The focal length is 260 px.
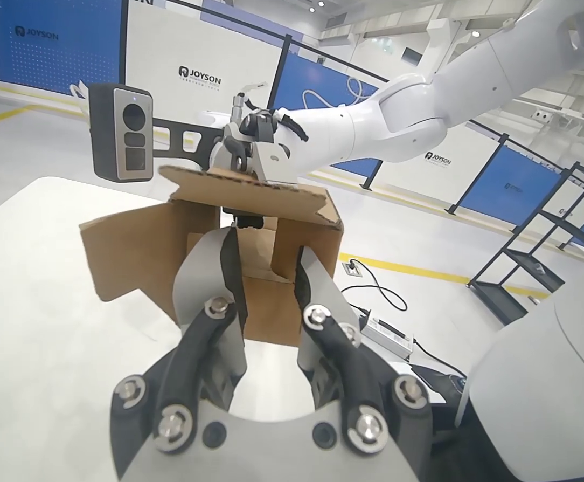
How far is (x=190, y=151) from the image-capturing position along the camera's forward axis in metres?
0.26

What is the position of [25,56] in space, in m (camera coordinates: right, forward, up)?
(-2.456, 2.055, 1.732)

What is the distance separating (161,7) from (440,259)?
10.796ft

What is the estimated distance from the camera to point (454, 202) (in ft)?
12.44

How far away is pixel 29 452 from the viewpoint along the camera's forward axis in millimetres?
174

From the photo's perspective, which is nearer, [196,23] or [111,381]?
[111,381]

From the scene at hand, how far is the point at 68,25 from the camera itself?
6.594 ft

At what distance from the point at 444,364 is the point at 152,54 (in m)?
3.28

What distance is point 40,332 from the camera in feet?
0.84

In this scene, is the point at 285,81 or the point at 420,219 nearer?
the point at 285,81

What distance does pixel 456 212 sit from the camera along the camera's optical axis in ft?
12.67

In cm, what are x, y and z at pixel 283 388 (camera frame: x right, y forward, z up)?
(-1.1, 32.1, -19.0)

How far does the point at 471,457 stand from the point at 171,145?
0.82 m

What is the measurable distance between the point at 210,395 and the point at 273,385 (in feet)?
0.94

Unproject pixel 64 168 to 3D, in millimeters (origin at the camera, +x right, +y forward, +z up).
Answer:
(-1514, 1577, 490)

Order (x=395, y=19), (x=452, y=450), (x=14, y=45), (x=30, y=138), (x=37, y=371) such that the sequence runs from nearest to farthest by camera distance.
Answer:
(x=37, y=371) → (x=452, y=450) → (x=30, y=138) → (x=14, y=45) → (x=395, y=19)

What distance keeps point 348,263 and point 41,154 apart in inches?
90.17

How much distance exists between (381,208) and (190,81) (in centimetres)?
239.1

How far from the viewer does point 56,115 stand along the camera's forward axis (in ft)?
7.30

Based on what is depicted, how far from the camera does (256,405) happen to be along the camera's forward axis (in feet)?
0.95

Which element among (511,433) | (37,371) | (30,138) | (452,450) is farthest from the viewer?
(30,138)

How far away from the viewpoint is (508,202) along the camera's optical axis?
3825 mm

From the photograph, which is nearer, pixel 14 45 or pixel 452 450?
pixel 452 450
